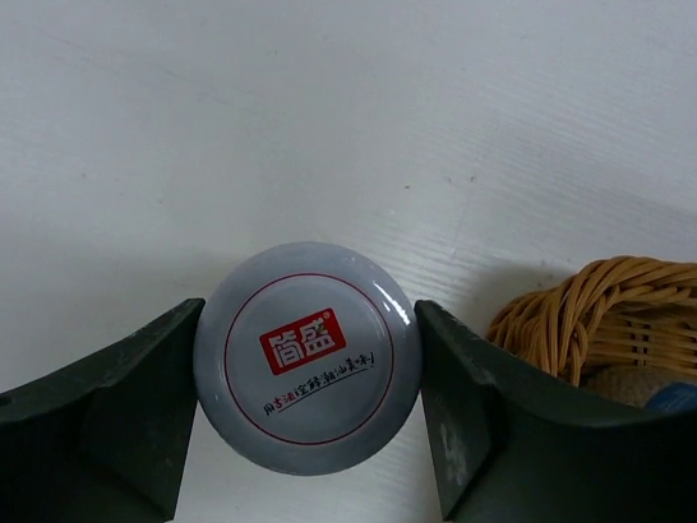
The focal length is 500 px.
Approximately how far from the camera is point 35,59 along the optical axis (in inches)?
8.76

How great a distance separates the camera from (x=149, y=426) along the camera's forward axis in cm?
10.2

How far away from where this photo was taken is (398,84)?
23.9 centimetres

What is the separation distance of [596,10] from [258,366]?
24.9 centimetres

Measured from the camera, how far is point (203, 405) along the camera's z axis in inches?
4.89

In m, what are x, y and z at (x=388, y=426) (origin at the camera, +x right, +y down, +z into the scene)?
(0.010, 0.041, 0.123)

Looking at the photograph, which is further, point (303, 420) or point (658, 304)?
point (658, 304)

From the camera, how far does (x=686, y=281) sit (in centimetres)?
17.8

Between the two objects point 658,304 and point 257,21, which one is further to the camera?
point 257,21

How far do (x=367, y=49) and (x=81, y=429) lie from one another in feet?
0.703

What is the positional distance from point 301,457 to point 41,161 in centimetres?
18.7

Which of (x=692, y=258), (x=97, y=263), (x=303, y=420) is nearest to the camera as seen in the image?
(x=303, y=420)

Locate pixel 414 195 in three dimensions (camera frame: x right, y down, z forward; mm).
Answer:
(30, -31, 234)

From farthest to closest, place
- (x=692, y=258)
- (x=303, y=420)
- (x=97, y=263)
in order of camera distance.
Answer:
(x=692, y=258) → (x=97, y=263) → (x=303, y=420)

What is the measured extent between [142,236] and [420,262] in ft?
0.417

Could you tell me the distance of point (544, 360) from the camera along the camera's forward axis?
171 millimetres

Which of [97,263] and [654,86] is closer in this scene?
[97,263]

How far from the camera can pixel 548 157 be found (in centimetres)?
24.3

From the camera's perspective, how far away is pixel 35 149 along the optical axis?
219 millimetres

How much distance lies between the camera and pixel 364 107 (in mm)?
236

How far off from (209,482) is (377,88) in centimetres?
19.5

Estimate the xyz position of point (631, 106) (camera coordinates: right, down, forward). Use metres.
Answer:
(0.140, -0.077, 0.250)

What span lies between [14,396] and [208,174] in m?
0.161
